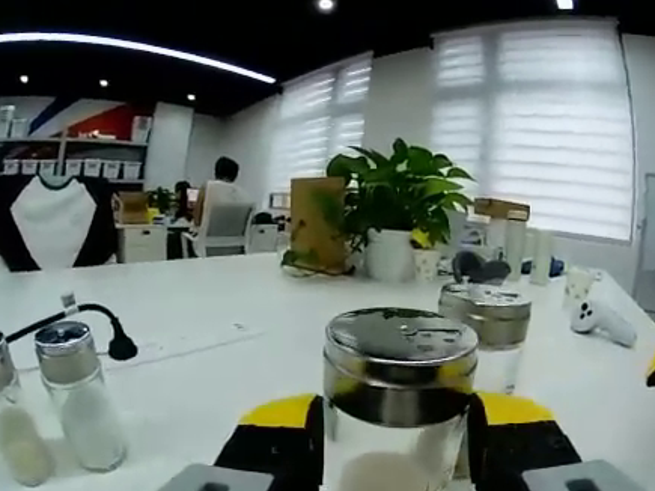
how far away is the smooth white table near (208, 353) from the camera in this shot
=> roughly 0.330 m
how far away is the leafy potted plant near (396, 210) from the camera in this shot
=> roughly 0.749 m
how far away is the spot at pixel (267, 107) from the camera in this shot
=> roughly 4.394 m
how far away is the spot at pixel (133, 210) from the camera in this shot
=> roughly 2.351 m
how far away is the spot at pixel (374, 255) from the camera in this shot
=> roughly 0.785 m
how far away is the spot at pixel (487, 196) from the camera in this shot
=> roughly 2.144 m
